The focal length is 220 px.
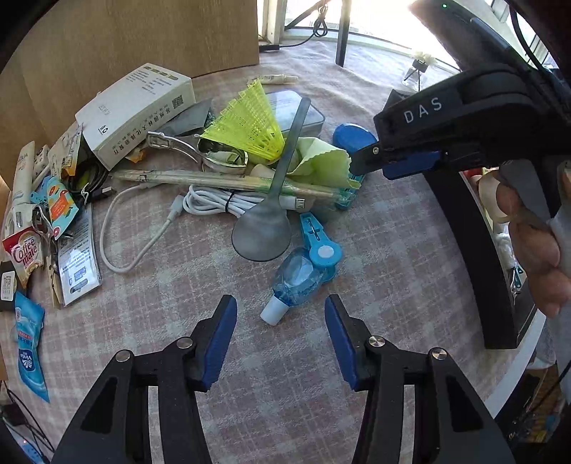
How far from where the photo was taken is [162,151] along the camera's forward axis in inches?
7.28

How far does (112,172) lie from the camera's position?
0.161m

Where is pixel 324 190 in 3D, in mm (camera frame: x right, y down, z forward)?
(30, -35, 147)

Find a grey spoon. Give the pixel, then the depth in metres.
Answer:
(264, 232), 0.130 metres

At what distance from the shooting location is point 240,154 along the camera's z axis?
16.1cm

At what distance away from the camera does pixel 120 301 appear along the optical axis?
136mm

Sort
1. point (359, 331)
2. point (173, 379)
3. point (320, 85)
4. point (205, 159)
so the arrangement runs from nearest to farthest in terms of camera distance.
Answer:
point (173, 379), point (359, 331), point (205, 159), point (320, 85)

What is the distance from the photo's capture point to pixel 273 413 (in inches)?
4.73

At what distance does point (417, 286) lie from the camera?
161 millimetres

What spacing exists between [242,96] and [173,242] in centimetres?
11.8

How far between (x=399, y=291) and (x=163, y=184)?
0.223 m

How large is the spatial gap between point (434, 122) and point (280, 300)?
5.15 inches

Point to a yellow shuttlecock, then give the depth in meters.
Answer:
[250,121], 0.134 meters

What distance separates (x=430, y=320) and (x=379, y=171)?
15.1 centimetres

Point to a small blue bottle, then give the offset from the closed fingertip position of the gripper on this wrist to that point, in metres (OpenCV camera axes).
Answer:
[298,277], offset (0.011, -0.012, 0.009)

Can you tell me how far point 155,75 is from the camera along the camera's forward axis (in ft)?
0.532

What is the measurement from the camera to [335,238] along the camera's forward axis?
0.169m

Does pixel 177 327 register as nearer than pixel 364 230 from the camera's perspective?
Yes

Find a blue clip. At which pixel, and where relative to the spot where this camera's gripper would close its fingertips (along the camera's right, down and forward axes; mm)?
(319, 246), offset (25, -32, 9)

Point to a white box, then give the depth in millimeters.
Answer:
(136, 111), 142 millimeters

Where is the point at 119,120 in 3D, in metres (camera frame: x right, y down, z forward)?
(-0.151, -0.113, 0.138)

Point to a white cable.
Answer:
(211,203)
